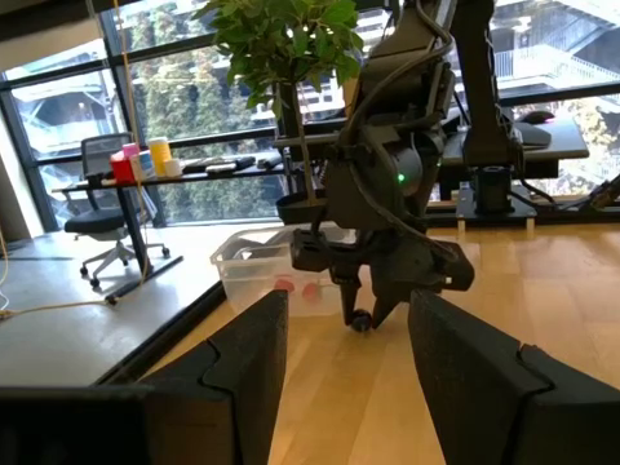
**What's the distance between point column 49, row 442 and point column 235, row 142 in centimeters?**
343 cm.

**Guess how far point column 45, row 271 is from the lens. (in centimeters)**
350 cm.

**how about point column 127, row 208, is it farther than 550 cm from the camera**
No.

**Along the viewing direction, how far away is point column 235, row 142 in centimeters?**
334 cm.

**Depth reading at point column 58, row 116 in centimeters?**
373 cm.

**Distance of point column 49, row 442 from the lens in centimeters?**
4 cm.

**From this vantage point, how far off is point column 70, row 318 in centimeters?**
255 cm.

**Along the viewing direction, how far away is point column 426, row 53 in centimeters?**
36 cm.

